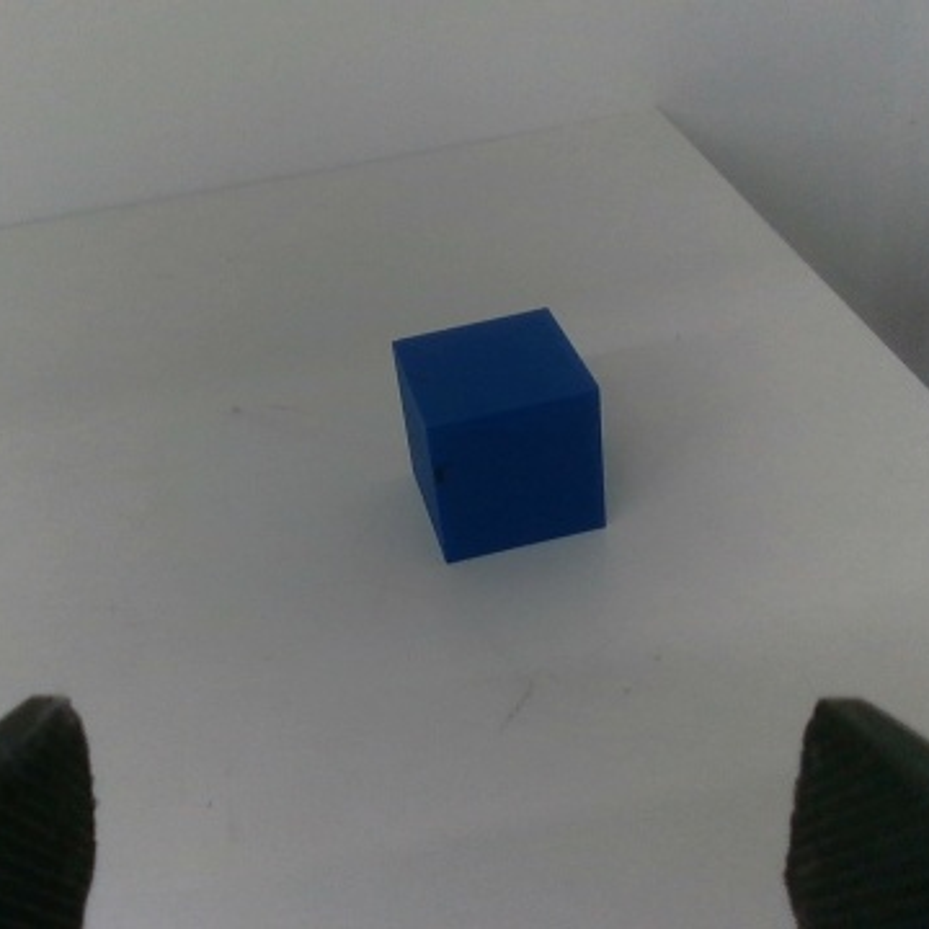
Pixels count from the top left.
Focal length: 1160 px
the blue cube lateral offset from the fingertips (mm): right: 27
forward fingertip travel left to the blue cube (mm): 210
